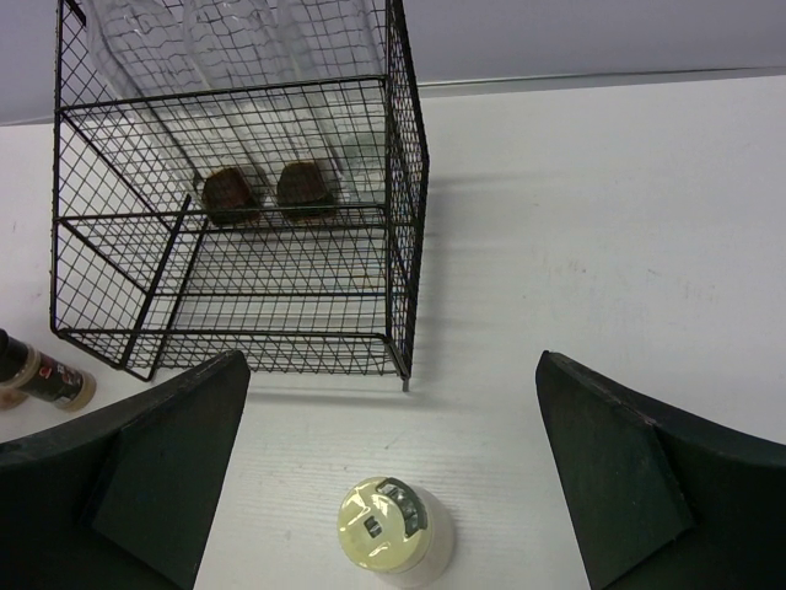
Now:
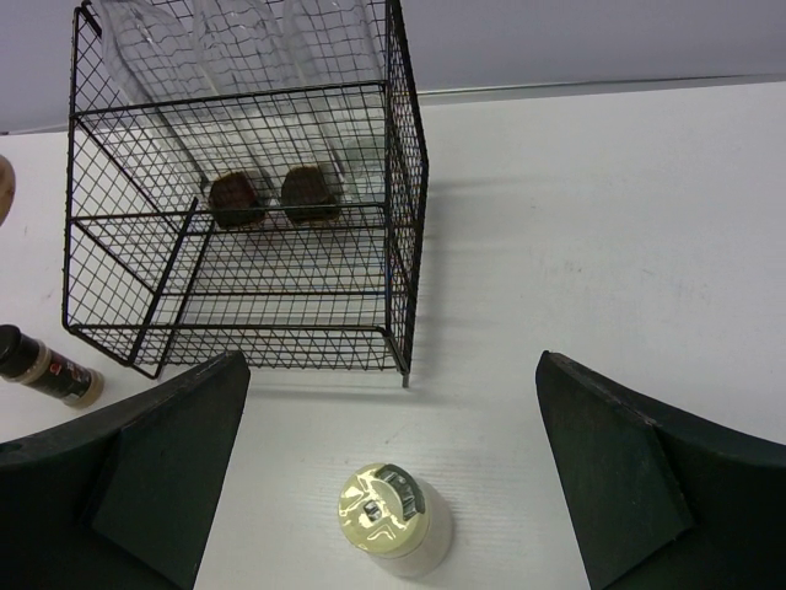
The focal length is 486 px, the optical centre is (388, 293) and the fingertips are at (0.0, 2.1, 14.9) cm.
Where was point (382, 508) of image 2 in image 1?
[383, 523]
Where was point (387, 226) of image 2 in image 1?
[387, 228]
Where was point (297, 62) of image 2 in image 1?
[293, 54]
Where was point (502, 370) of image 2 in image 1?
[504, 373]
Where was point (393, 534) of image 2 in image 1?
[395, 550]
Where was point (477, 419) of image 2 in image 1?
[478, 423]
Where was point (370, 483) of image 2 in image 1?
[370, 498]
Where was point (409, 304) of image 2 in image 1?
[409, 306]
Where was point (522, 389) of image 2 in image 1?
[523, 391]
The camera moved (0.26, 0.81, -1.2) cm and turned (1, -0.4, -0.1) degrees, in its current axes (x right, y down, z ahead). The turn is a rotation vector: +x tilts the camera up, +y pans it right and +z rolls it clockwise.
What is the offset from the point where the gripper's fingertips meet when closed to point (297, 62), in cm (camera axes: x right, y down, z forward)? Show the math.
In image 1: (293, 54)
Lens distortion: small
Corrected for the turn = (293, 54) rotated by (-1, 0.4, 0.1) degrees = (298, 65)
Parallax in y = 65 - 62 = 3 px, too small to triangulate
Depth ≈ 33.4 cm
Right of the camera = (x - centre x) × depth / focal length = (297 - 388) × 33.4 / 486 = -6.3 cm
Down from the camera = (y - centre y) × depth / focal length = (62 - 293) × 33.4 / 486 = -15.9 cm
Offset = (right, down, depth) - fingertips = (-6.3, -15.9, 33.4) - (0.0, 2.1, 14.9) = (-6.3, -18.0, 18.5) cm
Would the fingertips close on that exact spot? no
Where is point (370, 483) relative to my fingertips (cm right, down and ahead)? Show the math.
In image 1: (370, 498)
Lens distortion: small
Corrected for the turn = (370, 498) rotated by (-1, 0.4, 0.1) degrees = (373, 508)
Parallax in y = 508 - 483 = 25 px
Pixels from centre = 508 - 293 = 215 px
Depth = (focal length × move down - pixels from centre × move ahead) / parallax = (486 × 0.81 - 215 × (-1.2)) / 25 = (393.66 - (-258)) / 25 = 651.66 / 25 = 26.1 cm
Right of the camera = (x - centre x) × depth / focal length = (370 - 388) × 26.1 / 486 = -1.0 cm
Down from the camera = (y - centre y) × depth / focal length = (483 - 293) × 26.1 / 486 = 10.2 cm
Offset = (right, down, depth) - fingertips = (-1.0, 10.2, 26.1) - (0.0, 2.1, 14.9) = (-1.0, 8.1, 11.2) cm
Would the fingertips close on that exact spot? no
